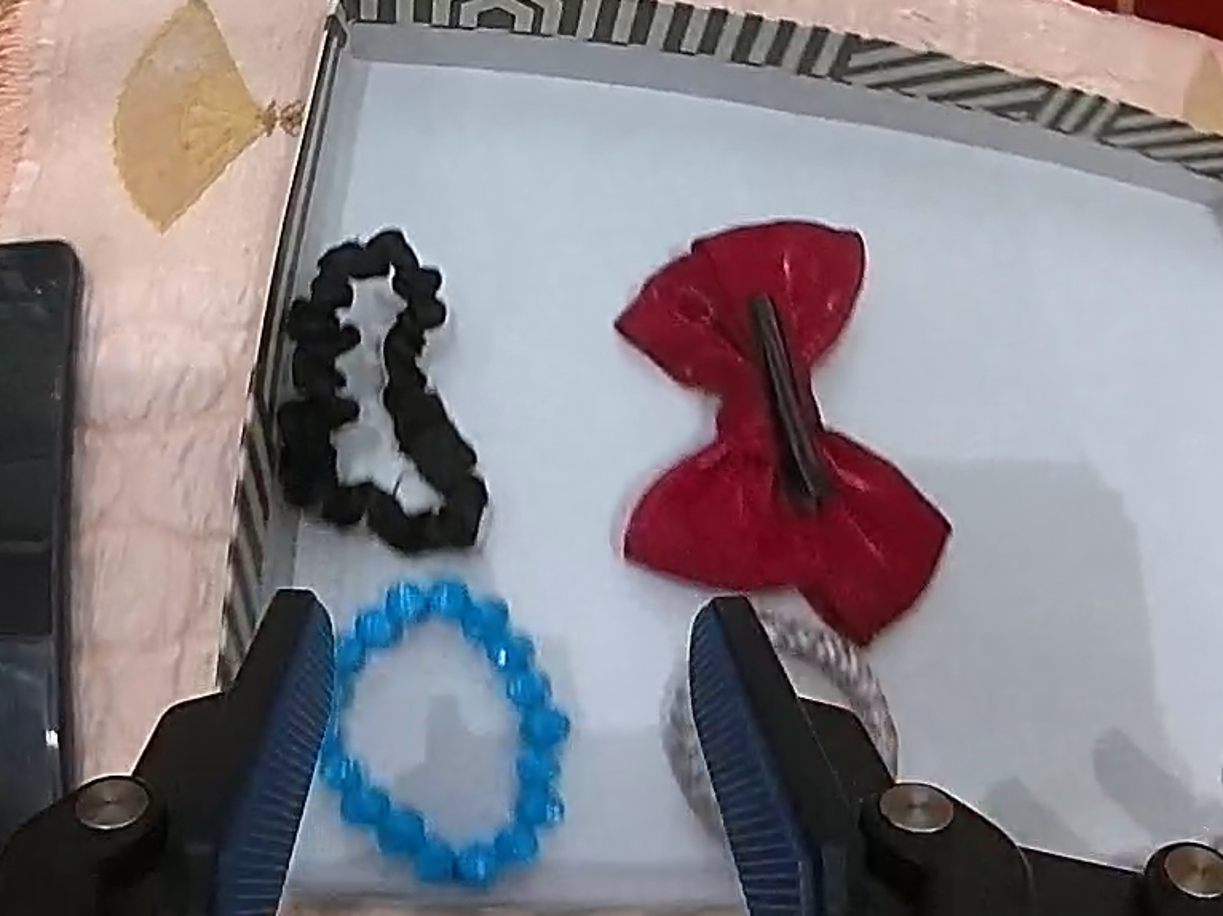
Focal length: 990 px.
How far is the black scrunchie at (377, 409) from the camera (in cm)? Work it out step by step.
Actual span ≈ 7.0 cm
Opposite edges: (331, 248), (397, 551)
Span in pixels = √((397 - 331)² + (551 - 248)²) = 310 px
Depth = focal length · actual span / span in pixels = 990 · 7.0 / 310 = 22.4 cm
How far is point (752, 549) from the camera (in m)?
0.22
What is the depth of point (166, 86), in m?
0.26
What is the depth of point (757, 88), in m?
0.28
